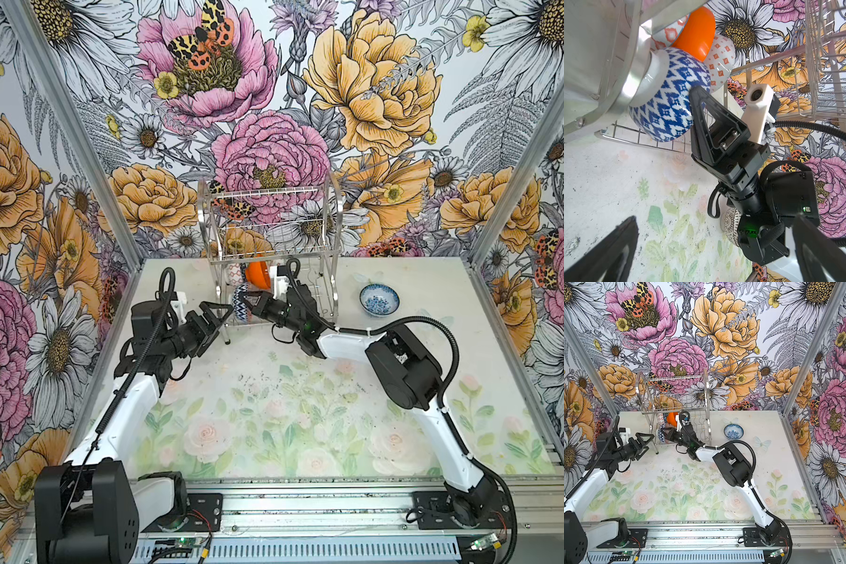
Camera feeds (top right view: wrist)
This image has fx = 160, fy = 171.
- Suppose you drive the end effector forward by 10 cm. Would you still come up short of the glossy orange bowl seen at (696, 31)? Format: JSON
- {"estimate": true}
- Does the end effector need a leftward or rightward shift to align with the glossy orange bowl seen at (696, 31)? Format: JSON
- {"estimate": "left"}
